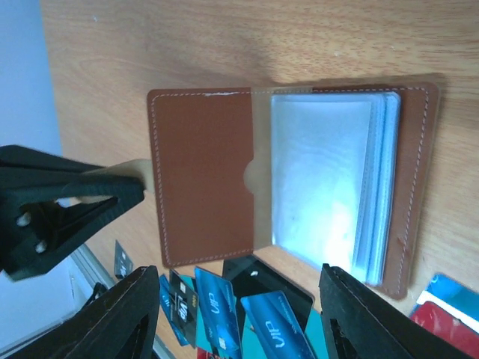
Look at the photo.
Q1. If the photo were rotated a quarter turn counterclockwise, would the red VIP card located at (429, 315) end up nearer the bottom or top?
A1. Top.

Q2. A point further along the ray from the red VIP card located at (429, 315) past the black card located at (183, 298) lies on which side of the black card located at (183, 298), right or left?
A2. Left.

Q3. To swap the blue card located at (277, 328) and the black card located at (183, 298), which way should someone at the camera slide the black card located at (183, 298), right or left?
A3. Right.

